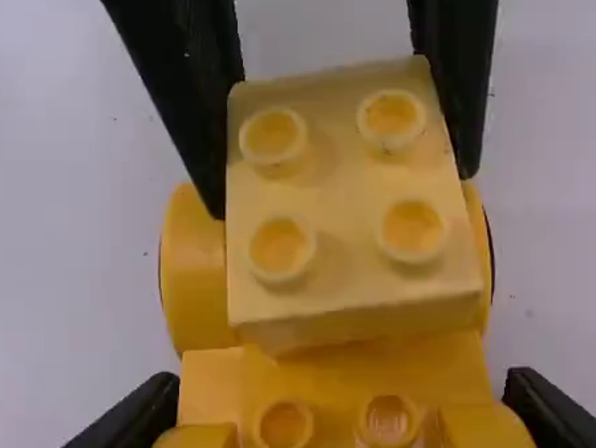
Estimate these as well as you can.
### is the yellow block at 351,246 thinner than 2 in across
yes

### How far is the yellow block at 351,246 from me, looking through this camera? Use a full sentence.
Relative to the camera, the yellow block at 351,246 sits at a depth of 0.069 m.

